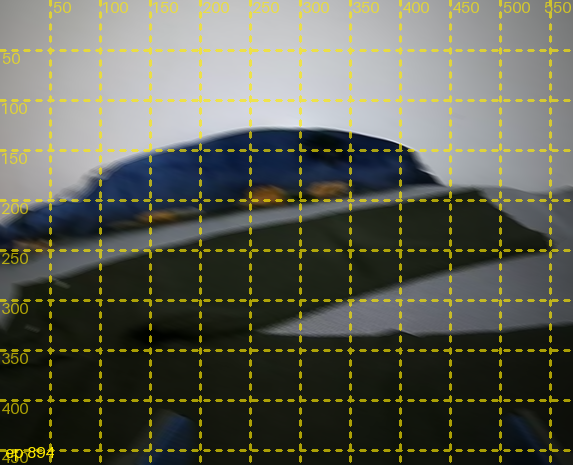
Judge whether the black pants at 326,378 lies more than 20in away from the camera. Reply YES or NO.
NO
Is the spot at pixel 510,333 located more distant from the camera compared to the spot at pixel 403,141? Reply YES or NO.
NO
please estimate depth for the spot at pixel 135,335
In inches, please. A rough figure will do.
14
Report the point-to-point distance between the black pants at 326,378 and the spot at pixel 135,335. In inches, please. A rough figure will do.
8
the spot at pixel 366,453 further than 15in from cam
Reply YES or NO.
NO
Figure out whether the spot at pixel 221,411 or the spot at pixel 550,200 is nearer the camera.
spot at pixel 221,411
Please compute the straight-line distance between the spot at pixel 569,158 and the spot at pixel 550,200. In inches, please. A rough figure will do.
5
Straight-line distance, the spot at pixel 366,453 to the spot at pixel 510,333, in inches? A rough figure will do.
7
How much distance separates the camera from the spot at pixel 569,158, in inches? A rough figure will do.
24
